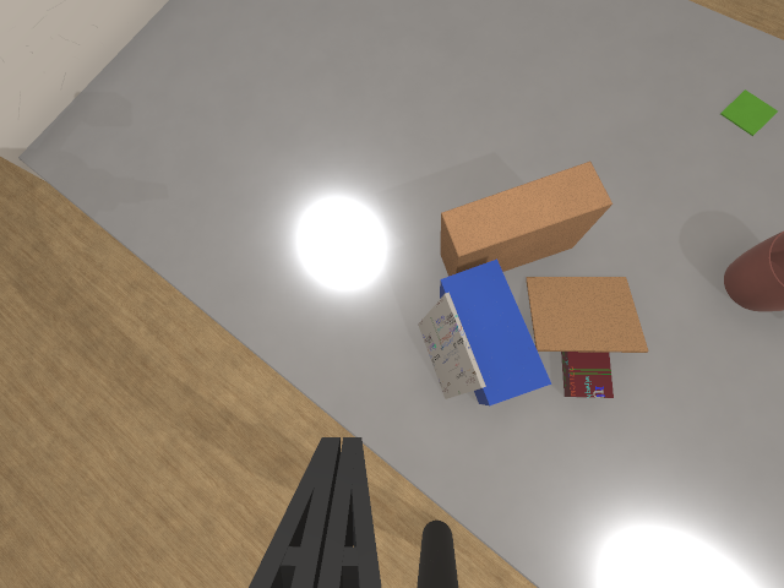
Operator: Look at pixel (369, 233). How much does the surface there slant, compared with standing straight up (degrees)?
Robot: 90
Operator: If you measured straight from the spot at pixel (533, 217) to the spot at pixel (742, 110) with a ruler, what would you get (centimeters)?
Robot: 36.1
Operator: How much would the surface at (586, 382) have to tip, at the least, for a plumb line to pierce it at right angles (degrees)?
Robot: 0
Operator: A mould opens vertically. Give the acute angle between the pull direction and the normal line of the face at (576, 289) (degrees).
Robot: 19
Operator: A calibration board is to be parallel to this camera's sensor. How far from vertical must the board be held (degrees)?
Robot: 75
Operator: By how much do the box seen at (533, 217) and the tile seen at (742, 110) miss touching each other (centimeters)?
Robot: 24.3
